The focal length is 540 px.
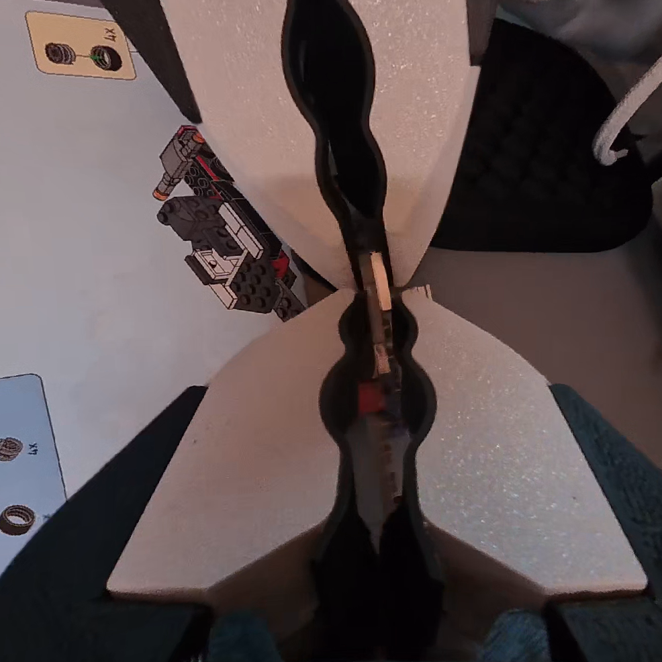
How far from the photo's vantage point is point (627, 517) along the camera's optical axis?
0.067m

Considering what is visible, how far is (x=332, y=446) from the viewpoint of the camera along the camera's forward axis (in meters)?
0.083

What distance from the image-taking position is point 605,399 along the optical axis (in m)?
0.221

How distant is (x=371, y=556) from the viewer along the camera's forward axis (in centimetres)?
15.8

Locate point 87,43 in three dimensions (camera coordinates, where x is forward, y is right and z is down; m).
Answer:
(0.193, -0.081, -0.096)

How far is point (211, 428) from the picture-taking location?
0.088m

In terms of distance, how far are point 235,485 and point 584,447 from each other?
5.2 centimetres

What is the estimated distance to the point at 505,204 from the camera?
0.702 ft

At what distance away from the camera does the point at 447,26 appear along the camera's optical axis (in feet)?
0.366

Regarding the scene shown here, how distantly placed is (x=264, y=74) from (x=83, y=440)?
10.0 centimetres

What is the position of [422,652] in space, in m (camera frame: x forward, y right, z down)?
(0.151, 0.027, 0.092)

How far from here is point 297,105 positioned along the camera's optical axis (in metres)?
0.120

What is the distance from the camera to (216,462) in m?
0.082

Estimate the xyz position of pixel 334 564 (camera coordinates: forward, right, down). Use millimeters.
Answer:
(70, 1, 31)
